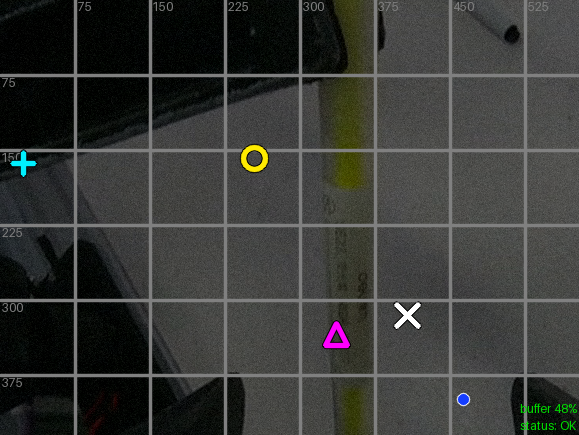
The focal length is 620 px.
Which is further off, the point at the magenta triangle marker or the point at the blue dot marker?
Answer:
the point at the blue dot marker
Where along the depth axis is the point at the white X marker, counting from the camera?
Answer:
0.34 m
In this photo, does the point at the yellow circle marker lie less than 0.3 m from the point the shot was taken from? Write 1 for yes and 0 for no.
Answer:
0
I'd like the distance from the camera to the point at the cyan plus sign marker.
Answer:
0.12 m
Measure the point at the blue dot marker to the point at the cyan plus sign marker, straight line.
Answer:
0.26 m
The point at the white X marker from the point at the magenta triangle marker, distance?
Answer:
0.23 m
